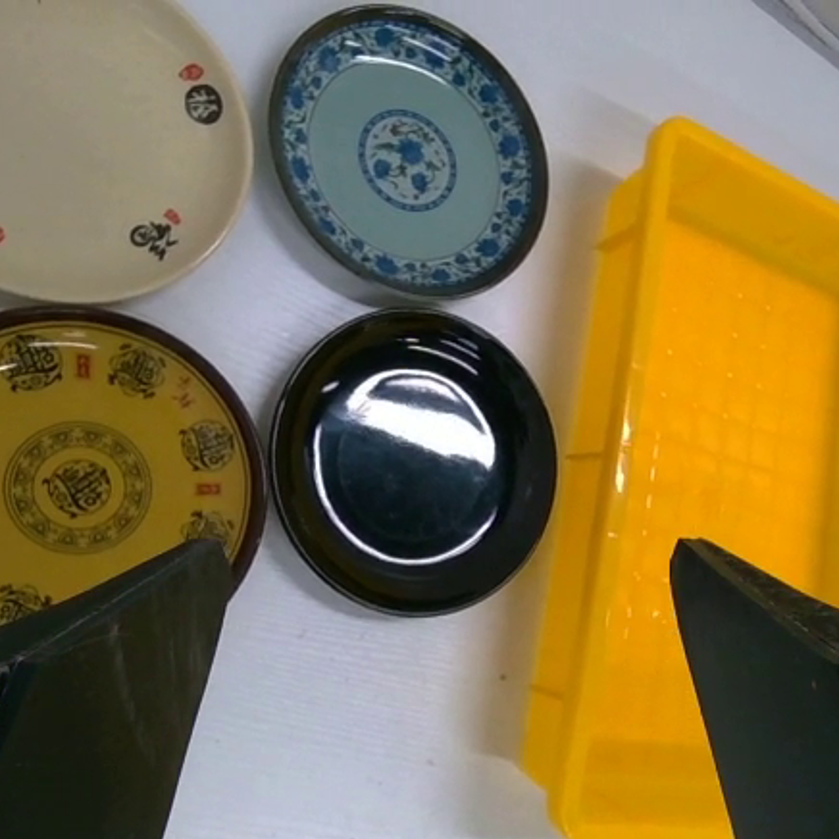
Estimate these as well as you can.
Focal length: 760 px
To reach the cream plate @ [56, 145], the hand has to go left.
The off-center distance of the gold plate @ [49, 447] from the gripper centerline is 16.9 centimetres to the left.
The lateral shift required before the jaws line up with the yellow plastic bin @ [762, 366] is 19.6 centimetres to the right.
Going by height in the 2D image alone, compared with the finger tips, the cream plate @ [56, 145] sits higher.
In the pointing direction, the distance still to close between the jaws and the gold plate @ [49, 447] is 12.1 centimetres.
